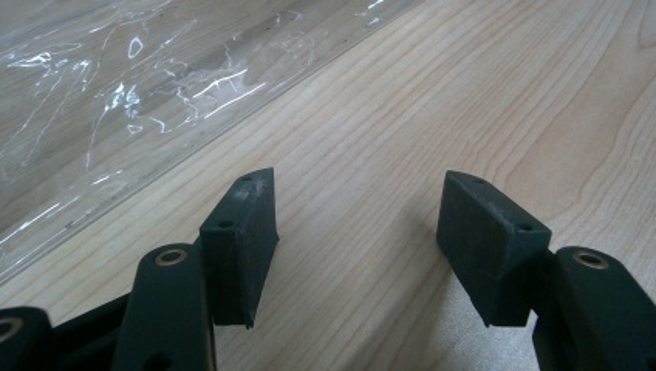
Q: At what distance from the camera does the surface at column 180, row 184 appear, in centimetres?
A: 11.7
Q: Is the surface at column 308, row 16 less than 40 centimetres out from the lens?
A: yes
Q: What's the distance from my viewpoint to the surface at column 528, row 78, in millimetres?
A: 143
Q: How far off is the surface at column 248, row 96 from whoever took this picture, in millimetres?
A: 137
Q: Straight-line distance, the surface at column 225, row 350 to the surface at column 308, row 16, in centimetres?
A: 14.7
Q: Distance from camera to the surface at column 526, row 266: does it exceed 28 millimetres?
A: yes
